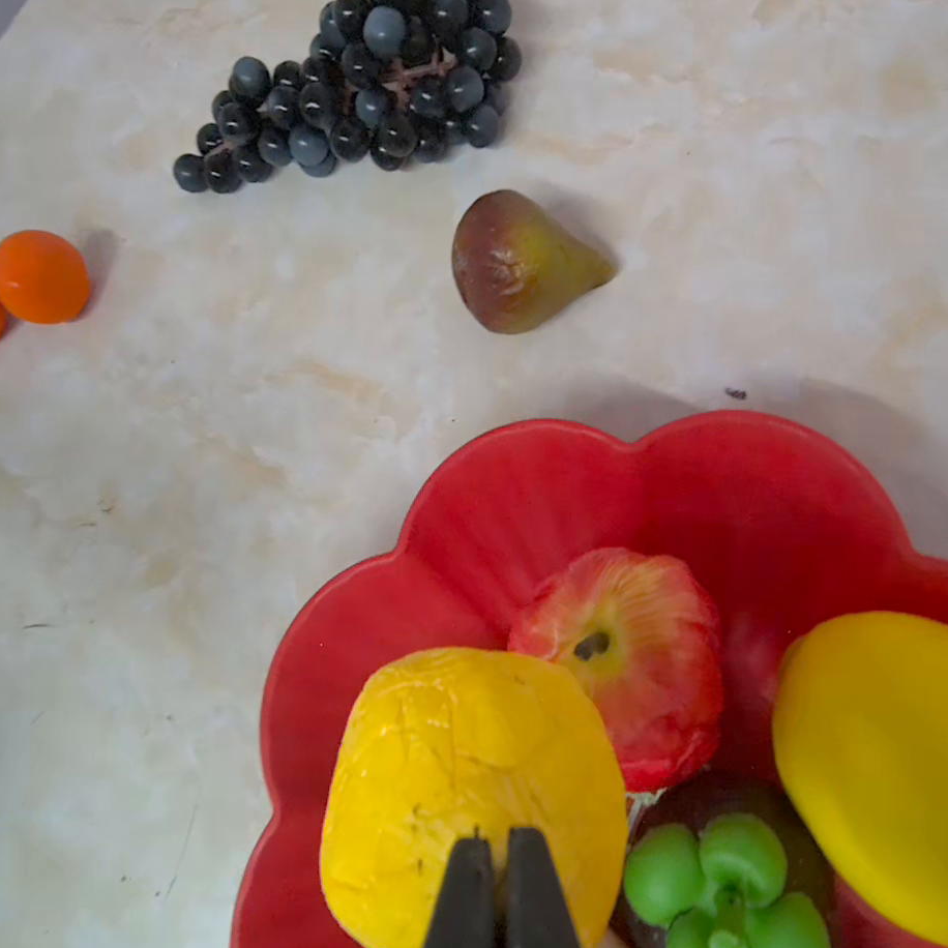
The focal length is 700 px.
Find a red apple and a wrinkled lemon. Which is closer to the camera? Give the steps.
Red apple: at (620, 618), depth: about 19.8 cm
Wrinkled lemon: at (475, 743), depth: about 11.3 cm
Comparison: 11.3 < 19.8
Answer: wrinkled lemon
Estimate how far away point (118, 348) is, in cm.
36.3
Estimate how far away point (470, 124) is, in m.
0.32
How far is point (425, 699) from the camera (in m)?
0.12
